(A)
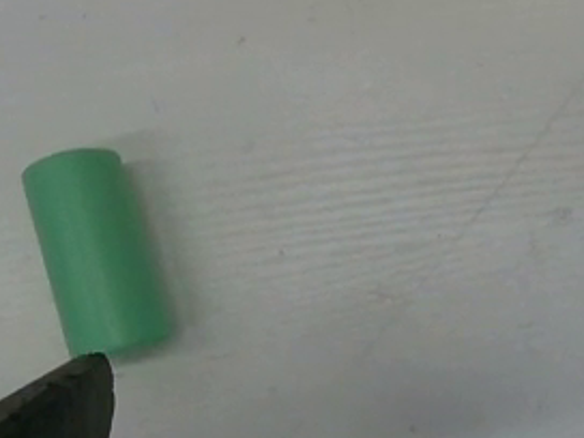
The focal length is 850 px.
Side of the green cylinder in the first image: left.
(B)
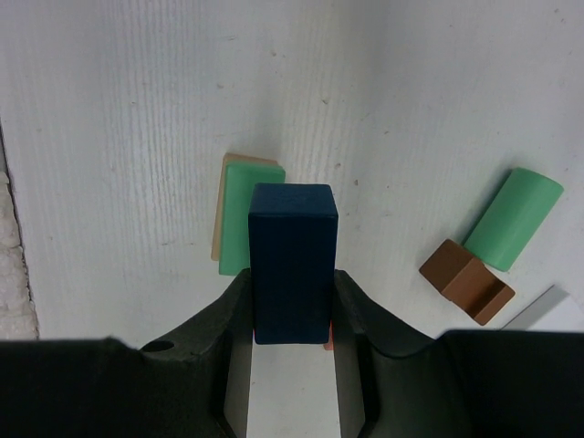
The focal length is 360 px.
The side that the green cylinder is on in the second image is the right.
